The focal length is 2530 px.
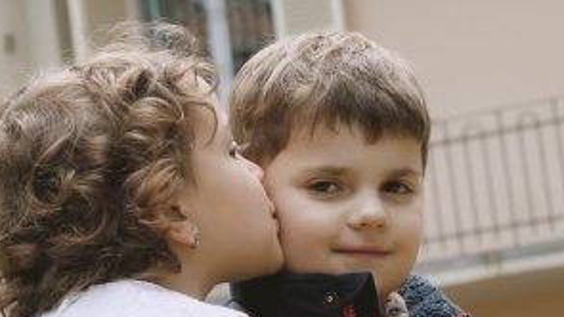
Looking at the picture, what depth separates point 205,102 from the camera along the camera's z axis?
3395 mm

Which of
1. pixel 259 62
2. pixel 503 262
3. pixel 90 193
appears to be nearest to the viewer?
pixel 90 193

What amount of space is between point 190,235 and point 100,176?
155 mm

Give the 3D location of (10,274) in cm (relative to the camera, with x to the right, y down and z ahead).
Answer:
(-36, 15, 336)

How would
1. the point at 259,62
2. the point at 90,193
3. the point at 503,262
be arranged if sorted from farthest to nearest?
the point at 503,262 → the point at 259,62 → the point at 90,193

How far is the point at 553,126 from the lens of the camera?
15951mm

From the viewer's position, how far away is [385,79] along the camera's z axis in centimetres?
374

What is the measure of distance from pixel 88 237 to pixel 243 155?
0.56 m

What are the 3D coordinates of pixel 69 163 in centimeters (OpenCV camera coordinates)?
(-28, 1, 328)

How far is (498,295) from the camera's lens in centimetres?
1634

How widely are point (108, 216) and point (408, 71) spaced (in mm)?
695

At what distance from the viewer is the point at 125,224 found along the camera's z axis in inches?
130

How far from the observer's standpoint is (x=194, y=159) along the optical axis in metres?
3.36

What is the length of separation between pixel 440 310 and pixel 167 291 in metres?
0.61

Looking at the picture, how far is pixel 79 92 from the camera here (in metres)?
3.33

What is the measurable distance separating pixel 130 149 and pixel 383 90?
56cm

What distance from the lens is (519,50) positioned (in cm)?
1614

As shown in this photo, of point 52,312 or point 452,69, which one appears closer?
point 52,312

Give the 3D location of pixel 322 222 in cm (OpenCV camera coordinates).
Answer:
(6, 9, 368)

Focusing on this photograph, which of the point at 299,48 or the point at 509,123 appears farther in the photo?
the point at 509,123

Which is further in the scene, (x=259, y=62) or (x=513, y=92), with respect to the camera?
(x=513, y=92)

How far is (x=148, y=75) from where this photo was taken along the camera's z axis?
3363 mm

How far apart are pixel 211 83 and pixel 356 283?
38 centimetres
